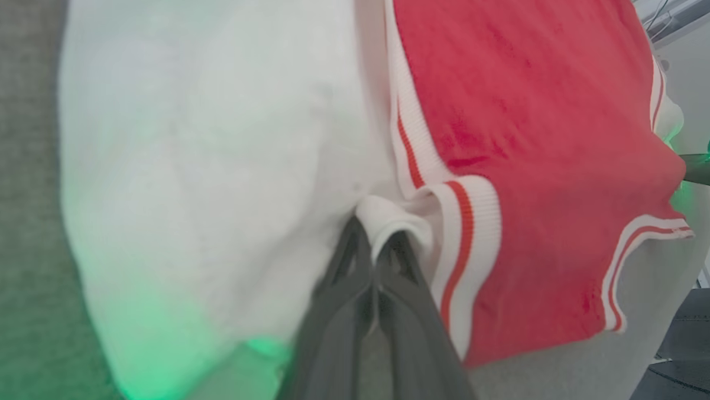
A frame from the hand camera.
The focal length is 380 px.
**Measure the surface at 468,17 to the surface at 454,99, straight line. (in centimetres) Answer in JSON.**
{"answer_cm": 4.8}

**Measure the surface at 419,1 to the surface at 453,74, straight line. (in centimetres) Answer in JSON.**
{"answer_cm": 3.1}

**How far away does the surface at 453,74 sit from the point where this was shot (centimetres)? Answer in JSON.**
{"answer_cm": 13.6}

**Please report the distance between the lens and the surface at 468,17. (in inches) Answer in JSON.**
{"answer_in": 6.0}

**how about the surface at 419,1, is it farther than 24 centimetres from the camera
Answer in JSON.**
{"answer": false}

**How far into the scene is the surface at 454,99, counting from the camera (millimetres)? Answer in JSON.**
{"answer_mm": 133}

